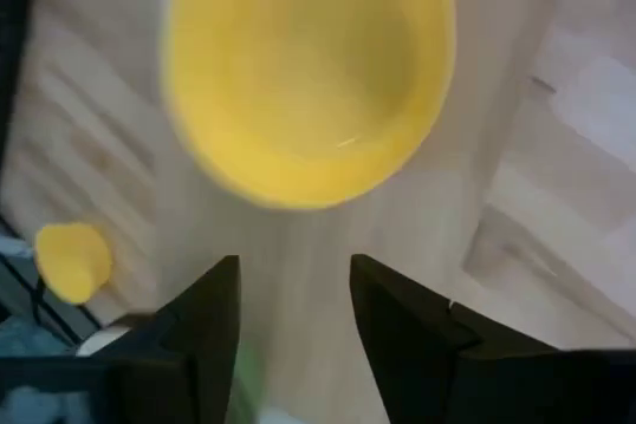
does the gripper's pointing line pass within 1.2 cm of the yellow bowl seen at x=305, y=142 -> no
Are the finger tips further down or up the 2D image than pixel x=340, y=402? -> The finger tips are further up in the 2D image.
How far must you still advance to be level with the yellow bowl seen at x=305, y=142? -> Looks like 8.0 cm.
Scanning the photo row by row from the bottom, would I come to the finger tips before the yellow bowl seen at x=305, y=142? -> Yes.
